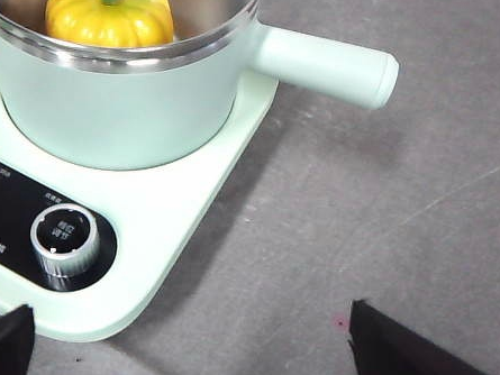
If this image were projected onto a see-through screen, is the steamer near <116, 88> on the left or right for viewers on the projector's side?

left

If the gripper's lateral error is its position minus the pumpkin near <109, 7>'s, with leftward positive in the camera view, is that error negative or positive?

negative

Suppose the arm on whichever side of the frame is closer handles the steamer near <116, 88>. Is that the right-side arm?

no

